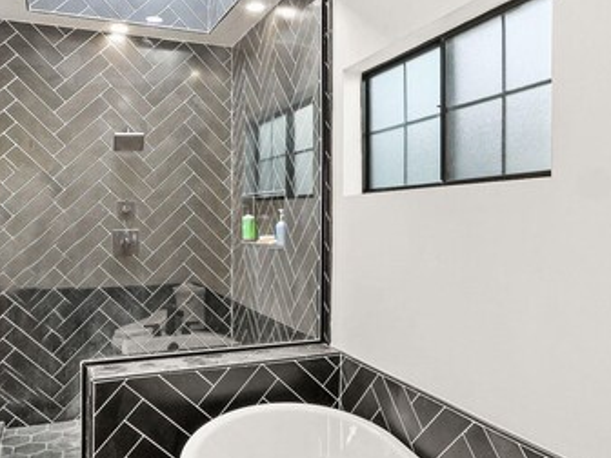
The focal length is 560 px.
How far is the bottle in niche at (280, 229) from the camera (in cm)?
308.4
